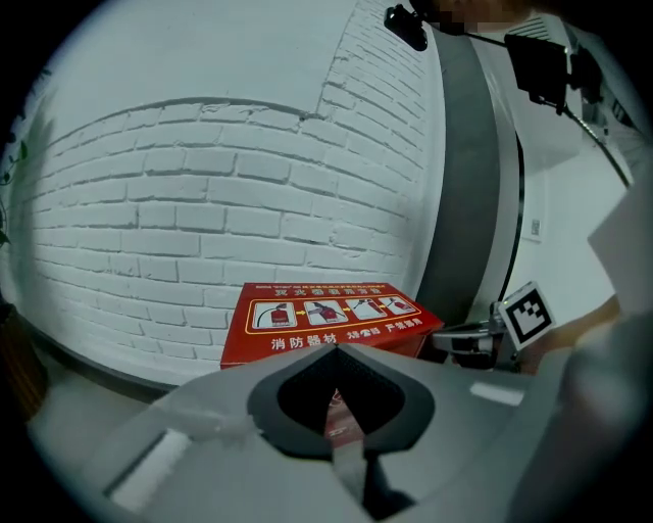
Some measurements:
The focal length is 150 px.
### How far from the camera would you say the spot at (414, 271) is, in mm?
approx. 493 millimetres

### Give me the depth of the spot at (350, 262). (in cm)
approx. 42.3 centimetres

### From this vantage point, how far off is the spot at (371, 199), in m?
approx. 0.394 metres

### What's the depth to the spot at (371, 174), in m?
approx. 0.373 metres

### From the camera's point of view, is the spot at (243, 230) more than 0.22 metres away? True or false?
true

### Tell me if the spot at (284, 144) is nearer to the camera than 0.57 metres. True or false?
true

